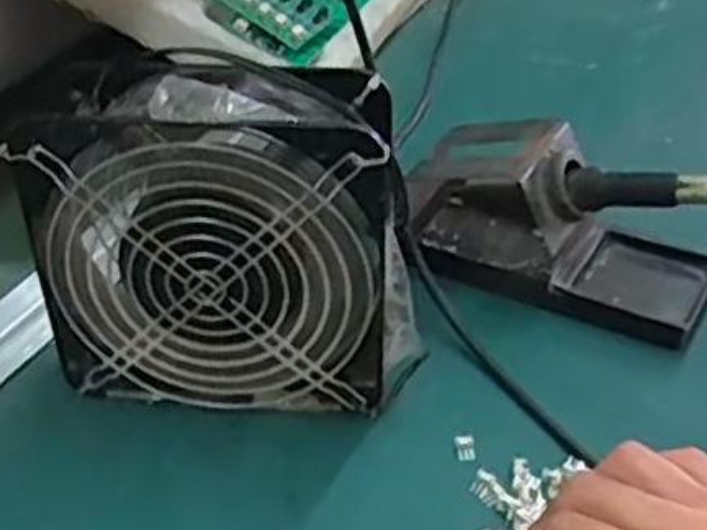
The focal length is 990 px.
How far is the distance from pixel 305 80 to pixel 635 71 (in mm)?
418

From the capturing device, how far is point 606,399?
0.466 m

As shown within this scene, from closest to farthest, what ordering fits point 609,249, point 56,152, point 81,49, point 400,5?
point 56,152, point 609,249, point 81,49, point 400,5

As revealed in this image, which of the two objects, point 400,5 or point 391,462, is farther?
point 400,5

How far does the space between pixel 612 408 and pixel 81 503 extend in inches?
9.53

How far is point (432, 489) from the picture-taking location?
424 millimetres

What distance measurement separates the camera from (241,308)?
1.381ft

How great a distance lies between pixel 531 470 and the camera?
0.426 metres

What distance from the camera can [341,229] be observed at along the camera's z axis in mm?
392

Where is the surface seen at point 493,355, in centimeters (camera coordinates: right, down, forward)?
(6.8, 4.4, 48.8)

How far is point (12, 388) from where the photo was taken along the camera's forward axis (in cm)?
46.5

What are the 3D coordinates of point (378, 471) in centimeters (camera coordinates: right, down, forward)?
(1.1, 9.0, 43.2)

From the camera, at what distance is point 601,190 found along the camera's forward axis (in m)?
0.502

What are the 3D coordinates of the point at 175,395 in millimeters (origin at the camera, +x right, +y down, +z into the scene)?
(-83, 61, 459)

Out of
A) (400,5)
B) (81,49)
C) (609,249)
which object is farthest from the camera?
(400,5)

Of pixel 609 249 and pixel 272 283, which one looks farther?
pixel 609 249

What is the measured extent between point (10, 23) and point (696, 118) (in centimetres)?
48.4

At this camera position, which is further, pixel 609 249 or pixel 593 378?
pixel 609 249

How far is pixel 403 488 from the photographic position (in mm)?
425

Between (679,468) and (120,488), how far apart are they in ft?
0.741

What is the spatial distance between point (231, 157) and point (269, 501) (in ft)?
0.484

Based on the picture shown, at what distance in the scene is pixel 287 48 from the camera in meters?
0.674

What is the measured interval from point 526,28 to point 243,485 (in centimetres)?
51.1
